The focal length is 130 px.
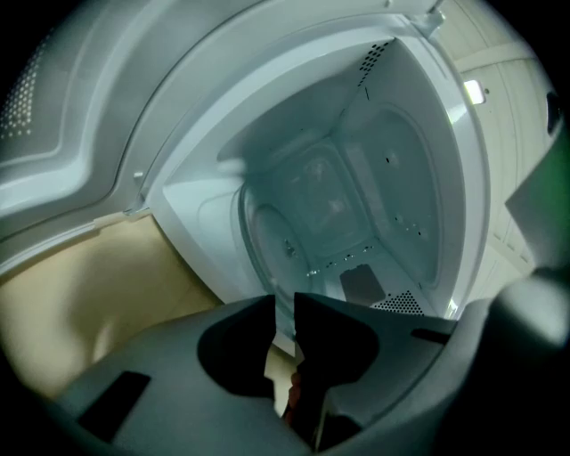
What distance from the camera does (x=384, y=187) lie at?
0.196 metres

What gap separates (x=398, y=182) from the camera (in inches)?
6.23

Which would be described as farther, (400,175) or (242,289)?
(400,175)

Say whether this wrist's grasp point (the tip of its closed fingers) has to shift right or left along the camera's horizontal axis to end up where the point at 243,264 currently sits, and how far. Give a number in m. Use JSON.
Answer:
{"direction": "left", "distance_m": 0.046}

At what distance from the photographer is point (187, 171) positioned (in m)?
0.078

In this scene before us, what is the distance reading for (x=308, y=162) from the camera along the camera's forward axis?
275 millimetres

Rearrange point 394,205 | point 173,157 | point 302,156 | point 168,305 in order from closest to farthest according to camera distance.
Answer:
1. point 173,157
2. point 168,305
3. point 394,205
4. point 302,156

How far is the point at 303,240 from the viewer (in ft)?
1.062

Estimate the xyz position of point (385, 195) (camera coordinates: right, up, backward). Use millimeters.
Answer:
(183, 59, -205)

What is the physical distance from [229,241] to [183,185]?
0.062m

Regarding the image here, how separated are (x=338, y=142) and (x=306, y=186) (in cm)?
11.7

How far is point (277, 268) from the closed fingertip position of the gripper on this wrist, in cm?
6.9

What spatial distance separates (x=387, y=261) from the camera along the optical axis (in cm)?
24.0

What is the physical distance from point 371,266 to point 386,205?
13.5 centimetres

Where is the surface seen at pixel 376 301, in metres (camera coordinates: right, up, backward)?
(0.159, -0.127, -0.188)

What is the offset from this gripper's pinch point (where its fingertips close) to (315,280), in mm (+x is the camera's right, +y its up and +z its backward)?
(63, -63, -176)

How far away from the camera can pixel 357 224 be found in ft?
1.027

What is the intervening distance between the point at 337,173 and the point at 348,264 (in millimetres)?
219

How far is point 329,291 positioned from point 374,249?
15.0cm

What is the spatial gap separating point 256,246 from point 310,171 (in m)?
0.217

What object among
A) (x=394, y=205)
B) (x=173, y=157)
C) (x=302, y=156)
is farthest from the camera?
(x=302, y=156)

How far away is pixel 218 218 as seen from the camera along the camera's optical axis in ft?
0.380

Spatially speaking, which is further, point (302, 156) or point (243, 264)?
point (302, 156)

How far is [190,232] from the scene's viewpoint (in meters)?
0.086

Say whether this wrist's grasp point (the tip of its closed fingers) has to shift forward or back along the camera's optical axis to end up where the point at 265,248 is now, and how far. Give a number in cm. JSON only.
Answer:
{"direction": "forward", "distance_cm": 6.0}

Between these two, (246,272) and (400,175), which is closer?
(246,272)

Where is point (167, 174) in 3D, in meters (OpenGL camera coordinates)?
(-0.073, 0.034, -0.066)
